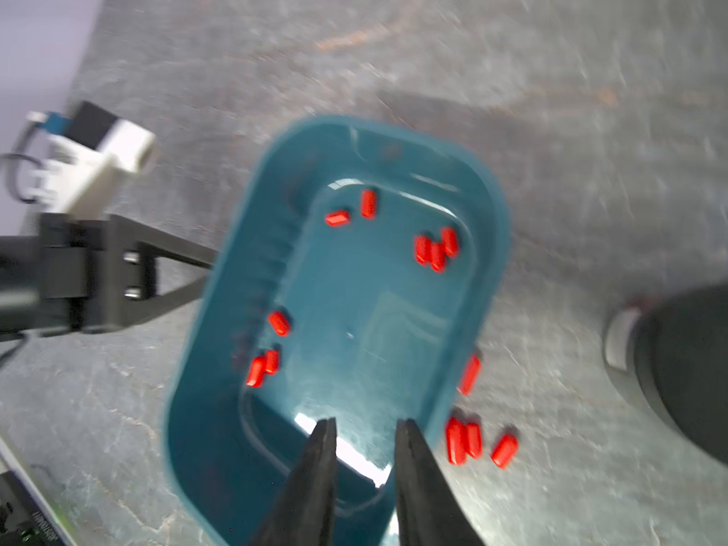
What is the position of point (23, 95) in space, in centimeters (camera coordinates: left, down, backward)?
(46.1, -22.3, -40.5)

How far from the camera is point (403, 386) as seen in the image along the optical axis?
214mm

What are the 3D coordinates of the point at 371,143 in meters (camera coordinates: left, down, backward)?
(-0.005, -0.076, -0.190)

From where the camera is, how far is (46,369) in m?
0.368

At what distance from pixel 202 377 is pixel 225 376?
0.073 ft

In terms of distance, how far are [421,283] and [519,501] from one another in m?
0.134

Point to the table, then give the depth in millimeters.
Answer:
[633, 142], 184 millimeters

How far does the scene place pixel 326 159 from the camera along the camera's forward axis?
0.225m

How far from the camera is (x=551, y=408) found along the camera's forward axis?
185 millimetres

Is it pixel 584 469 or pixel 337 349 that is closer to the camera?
pixel 584 469

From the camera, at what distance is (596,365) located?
179mm

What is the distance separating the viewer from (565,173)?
19.5 centimetres

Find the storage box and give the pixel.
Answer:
(498, 245)

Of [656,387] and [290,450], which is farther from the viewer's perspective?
[290,450]

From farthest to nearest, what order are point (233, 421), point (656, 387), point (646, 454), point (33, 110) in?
point (33, 110) > point (233, 421) > point (646, 454) > point (656, 387)

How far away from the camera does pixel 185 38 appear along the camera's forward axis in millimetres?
346

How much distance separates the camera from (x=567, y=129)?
19.7cm

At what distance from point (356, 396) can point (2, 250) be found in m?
0.228

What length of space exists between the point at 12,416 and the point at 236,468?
0.381 metres
